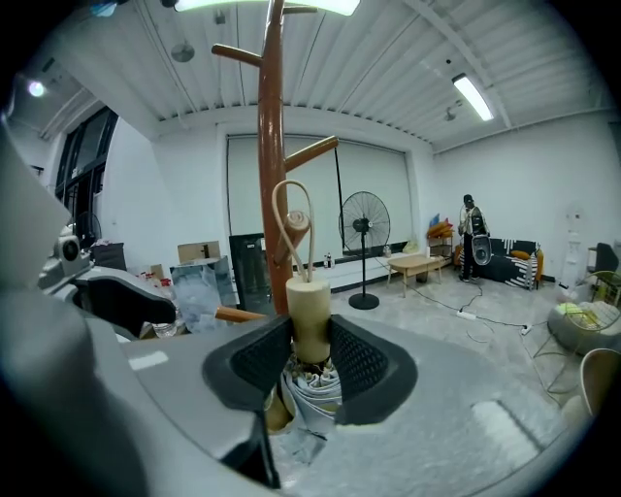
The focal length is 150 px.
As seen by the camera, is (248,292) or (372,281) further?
(372,281)

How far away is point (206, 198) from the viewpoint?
1.642m

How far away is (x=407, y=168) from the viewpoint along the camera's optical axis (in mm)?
2548

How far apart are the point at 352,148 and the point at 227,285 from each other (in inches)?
112.61

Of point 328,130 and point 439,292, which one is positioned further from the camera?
point 328,130

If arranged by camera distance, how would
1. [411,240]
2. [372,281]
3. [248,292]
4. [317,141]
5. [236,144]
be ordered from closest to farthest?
[248,292] < [236,144] < [317,141] < [372,281] < [411,240]

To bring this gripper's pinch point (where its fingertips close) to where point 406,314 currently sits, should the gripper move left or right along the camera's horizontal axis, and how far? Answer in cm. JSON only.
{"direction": "right", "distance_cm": 110.2}

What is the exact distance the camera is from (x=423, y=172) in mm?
2451

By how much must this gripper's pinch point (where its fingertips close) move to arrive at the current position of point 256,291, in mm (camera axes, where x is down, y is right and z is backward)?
(386, -467, -1130)

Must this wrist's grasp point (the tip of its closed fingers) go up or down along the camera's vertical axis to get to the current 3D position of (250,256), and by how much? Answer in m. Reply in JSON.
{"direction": "down", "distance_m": 0.066}

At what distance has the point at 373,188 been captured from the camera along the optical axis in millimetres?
2408

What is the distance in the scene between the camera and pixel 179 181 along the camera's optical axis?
1505 millimetres

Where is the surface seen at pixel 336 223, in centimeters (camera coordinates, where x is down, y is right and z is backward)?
(-30.4, 42.4, -229.6)

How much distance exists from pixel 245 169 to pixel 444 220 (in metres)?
4.089

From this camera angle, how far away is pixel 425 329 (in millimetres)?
1085

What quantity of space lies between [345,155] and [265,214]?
260.7cm

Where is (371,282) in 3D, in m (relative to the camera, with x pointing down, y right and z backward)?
(0.682, 1.045, -2.332)

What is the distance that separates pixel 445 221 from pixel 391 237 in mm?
1422

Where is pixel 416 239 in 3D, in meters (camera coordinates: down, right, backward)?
(-0.072, 2.199, -2.617)

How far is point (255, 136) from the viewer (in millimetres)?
1839

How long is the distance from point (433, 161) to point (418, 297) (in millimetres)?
3078

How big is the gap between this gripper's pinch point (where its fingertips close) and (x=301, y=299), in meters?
0.017

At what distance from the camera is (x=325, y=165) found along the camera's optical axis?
2.160 meters

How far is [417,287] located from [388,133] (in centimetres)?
273.4

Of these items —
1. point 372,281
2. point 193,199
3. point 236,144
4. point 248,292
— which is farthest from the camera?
point 372,281

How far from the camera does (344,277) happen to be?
2.147 meters

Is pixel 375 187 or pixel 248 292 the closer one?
pixel 248 292
